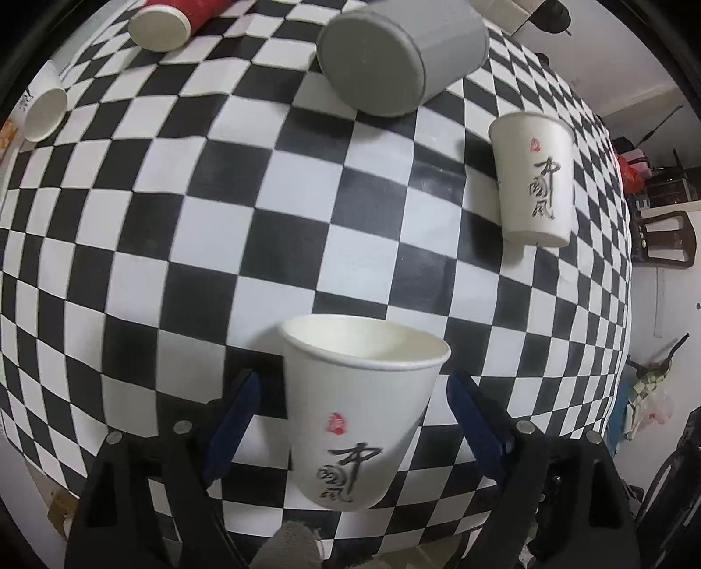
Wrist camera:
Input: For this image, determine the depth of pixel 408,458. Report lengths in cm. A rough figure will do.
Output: 17 cm or so.
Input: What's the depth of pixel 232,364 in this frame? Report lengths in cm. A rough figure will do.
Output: I'd estimate 14 cm.
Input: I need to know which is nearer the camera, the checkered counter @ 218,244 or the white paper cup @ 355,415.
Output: The white paper cup, by the look of it.
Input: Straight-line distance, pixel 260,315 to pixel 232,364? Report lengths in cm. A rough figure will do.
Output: My estimate is 3 cm.
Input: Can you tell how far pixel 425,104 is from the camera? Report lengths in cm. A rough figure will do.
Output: About 17 cm.
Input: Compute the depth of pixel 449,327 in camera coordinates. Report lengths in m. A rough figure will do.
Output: The camera is 0.17 m from pixel 449,327.
